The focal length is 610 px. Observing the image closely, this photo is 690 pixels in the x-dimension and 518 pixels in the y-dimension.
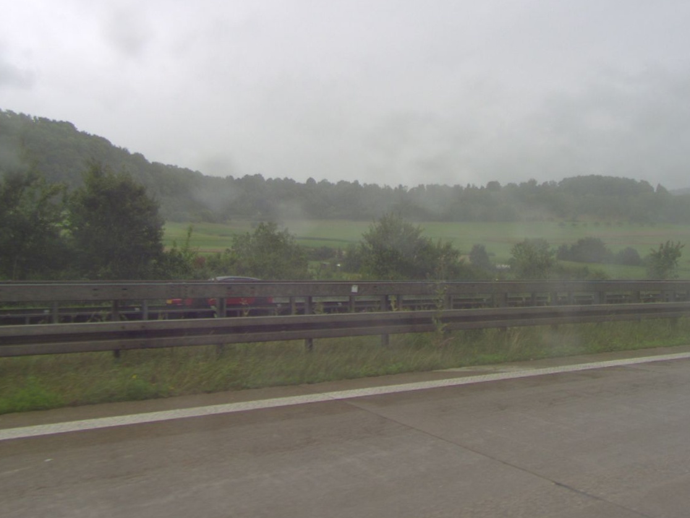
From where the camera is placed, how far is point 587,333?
36.5 ft

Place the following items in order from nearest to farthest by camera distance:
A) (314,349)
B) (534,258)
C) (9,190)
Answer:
1. (314,349)
2. (9,190)
3. (534,258)

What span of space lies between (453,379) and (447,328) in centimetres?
196

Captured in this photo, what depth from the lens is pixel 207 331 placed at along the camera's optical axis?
23.9ft

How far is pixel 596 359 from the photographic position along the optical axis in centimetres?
942

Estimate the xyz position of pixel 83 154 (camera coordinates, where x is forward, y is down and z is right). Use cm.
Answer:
(2972, -506, -1318)

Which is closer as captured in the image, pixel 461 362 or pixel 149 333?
pixel 149 333

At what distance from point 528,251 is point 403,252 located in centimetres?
1376

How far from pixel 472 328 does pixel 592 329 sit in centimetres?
259

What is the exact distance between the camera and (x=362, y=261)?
41304mm

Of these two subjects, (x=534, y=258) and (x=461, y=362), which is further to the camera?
(x=534, y=258)

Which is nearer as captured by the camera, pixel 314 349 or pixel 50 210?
pixel 314 349

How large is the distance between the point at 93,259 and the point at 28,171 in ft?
16.9

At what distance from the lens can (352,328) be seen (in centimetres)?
856

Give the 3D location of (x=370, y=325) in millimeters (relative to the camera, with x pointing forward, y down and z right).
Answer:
(8672, 899, 351)

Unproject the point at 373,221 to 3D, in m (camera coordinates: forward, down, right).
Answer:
(43.58, -2.54, 1.91)

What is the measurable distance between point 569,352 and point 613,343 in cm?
112

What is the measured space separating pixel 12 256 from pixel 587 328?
86.6 feet

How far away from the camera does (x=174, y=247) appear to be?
1373 inches

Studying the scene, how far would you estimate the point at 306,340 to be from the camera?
27.5 feet

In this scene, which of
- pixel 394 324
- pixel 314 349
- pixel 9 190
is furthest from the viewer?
pixel 9 190

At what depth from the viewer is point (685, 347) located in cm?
1100

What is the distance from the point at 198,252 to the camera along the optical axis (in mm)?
34886
